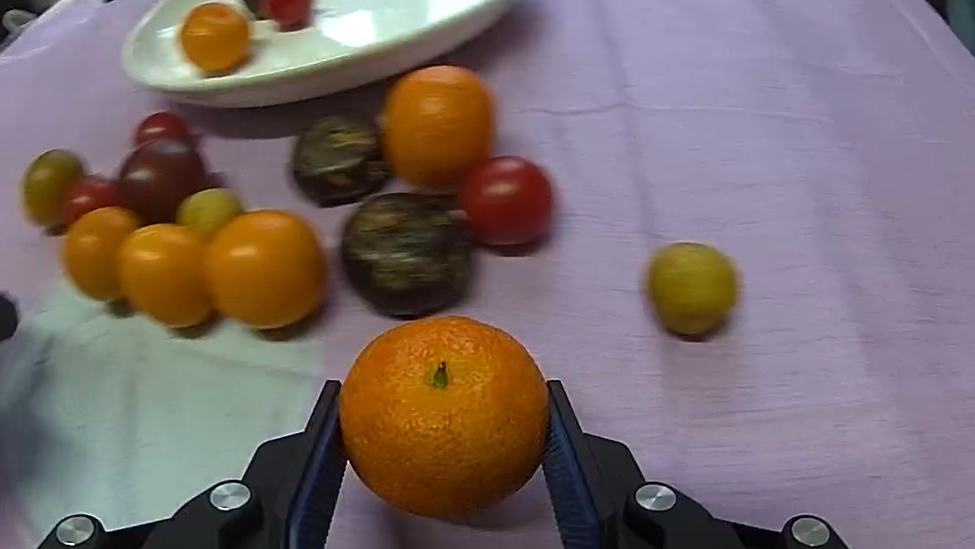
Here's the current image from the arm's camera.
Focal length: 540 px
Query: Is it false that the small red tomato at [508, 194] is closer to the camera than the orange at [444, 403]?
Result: yes
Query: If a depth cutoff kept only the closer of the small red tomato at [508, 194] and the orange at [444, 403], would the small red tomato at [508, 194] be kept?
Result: no
